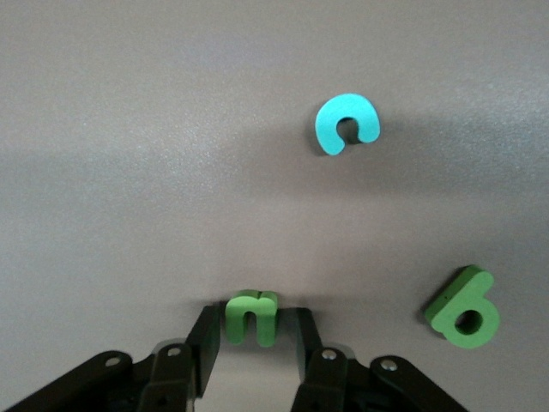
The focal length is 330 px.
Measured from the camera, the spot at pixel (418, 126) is 5.3 inches away.
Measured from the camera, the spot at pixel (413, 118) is 5.3 inches away.
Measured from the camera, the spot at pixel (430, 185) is 5.5 inches away.
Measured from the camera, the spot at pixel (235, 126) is 5.6 inches away.
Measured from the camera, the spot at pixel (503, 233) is 5.5 inches away.
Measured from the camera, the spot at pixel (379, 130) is 5.2 inches away.
